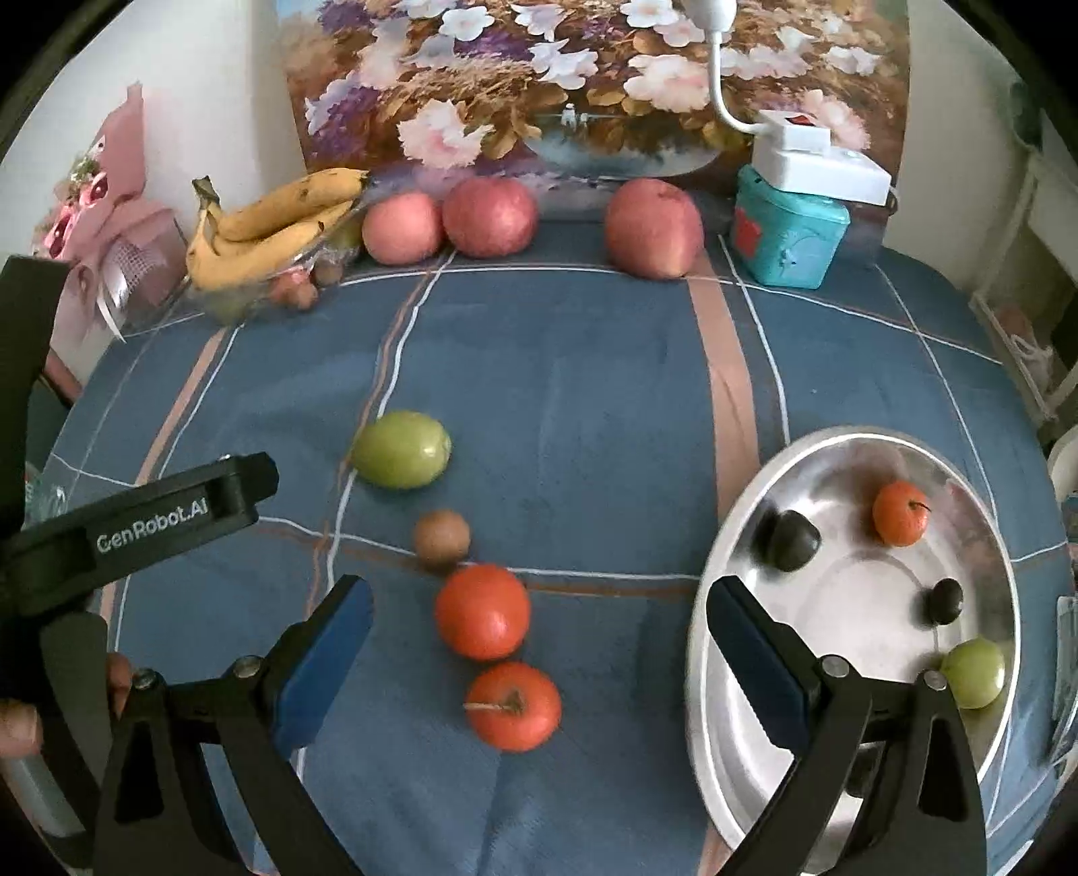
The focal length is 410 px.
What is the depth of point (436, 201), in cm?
28.8
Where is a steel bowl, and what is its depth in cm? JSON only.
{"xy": [855, 604], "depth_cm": 15.3}
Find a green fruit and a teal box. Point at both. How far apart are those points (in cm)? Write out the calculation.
Green fruit: pixel (398, 451), depth ≈ 18.4 cm
Teal box: pixel (787, 235), depth ≈ 22.5 cm
Gap across the image ≈ 29.2 cm
Depth gap = 22.5 - 18.4 = 4.1 cm
Straight-line distance = sqrt(gap across the image^2 + depth gap^2) = sqrt(29.2^2 + 4.1^2) = 29.5 cm
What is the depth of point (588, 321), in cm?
25.0
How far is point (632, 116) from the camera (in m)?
0.242
